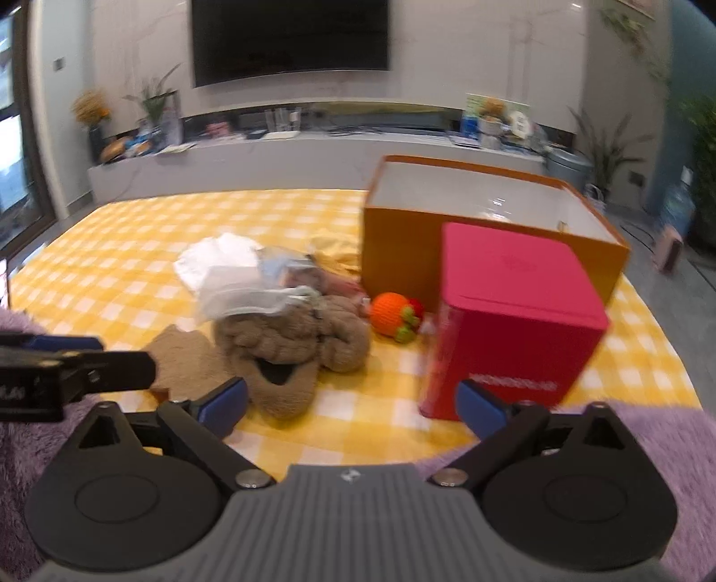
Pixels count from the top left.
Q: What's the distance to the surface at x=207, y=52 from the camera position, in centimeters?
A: 146.0 cm.
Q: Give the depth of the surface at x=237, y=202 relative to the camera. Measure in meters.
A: 0.616 m.
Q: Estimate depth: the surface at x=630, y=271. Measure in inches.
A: 47.3 in.
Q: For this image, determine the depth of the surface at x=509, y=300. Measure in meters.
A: 0.194 m.
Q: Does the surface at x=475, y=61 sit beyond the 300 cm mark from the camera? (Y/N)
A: N.
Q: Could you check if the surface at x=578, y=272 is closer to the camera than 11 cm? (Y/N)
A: N.
